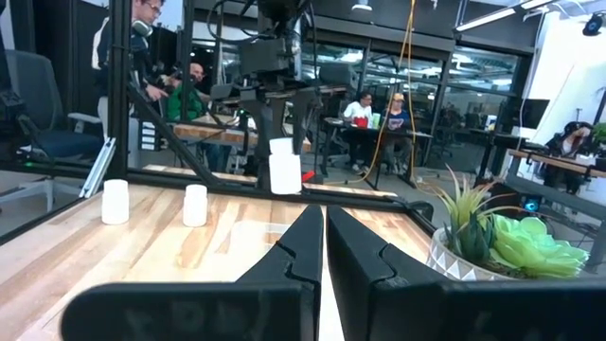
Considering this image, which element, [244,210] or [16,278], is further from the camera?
[244,210]

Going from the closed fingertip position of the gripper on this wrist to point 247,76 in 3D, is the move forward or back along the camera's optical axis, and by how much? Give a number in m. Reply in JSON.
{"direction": "forward", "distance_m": 0.264}

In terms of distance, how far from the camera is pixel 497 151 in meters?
3.460

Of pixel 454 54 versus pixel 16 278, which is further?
pixel 454 54

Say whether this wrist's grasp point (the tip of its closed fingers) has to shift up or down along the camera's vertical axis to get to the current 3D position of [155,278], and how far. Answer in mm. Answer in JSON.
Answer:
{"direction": "down", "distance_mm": 124}

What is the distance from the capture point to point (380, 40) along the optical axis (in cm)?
371.6

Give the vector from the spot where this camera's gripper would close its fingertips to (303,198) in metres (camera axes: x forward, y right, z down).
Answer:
(0.666, -0.008, 0.052)

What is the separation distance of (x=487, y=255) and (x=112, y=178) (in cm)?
76.9

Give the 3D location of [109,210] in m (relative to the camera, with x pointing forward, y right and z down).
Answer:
(0.527, -0.332, 0.070)

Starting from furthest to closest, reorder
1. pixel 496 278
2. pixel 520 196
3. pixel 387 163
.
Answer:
pixel 387 163, pixel 520 196, pixel 496 278

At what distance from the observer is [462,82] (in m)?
4.012

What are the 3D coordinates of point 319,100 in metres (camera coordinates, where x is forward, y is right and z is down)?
(0.386, 0.022, -0.087)

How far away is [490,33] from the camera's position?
3928mm

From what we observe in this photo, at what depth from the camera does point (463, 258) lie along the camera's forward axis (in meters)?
0.312

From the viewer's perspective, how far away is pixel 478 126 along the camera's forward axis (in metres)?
4.022

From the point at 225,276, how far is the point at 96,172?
1.445 ft

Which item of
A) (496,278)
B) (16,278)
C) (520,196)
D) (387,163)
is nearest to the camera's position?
(496,278)

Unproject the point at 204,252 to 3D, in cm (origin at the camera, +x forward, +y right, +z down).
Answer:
(48.5, -15.5, 12.9)

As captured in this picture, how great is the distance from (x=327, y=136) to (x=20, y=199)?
2714mm

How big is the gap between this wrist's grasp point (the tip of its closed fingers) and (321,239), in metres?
0.031

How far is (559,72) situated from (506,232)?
4469mm

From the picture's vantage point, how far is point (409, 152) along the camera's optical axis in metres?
3.574

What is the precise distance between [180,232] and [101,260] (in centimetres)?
13.2

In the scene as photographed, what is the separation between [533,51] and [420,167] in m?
2.010

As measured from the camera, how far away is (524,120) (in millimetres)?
3336

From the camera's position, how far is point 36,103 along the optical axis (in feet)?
7.944
